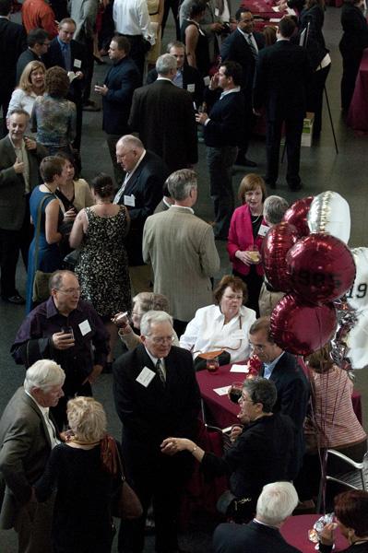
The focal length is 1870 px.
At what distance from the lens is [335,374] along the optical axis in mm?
10250

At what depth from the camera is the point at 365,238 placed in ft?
55.4

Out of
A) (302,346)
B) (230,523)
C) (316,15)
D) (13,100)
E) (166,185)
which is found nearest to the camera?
(302,346)

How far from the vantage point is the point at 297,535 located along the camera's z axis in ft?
29.1

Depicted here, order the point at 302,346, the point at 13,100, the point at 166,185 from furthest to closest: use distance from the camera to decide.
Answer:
the point at 13,100 > the point at 166,185 > the point at 302,346

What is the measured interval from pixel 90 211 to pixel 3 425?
127 inches

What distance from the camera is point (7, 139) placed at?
13.7m

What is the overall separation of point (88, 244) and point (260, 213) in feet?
4.56

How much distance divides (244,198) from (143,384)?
3938 mm

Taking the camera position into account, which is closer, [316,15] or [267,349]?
[267,349]

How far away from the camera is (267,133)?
60.4 feet

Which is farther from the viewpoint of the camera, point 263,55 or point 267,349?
point 263,55

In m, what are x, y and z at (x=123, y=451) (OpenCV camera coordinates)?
(-0.32, 0.90, 9.70)

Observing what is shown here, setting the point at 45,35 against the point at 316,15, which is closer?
the point at 45,35

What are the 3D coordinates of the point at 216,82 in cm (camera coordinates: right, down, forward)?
(29, -177, 1705)

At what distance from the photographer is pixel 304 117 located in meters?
19.0

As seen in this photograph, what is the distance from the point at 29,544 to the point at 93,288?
3.65m

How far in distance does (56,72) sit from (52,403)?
19.2ft

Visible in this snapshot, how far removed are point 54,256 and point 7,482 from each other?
4.06m

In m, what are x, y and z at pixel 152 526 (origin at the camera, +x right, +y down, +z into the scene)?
(-0.17, 1.39, 10.37)

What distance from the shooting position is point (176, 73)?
16.7 metres

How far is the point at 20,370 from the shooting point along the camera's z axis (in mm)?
12912

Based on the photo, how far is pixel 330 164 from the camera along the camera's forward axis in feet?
66.5
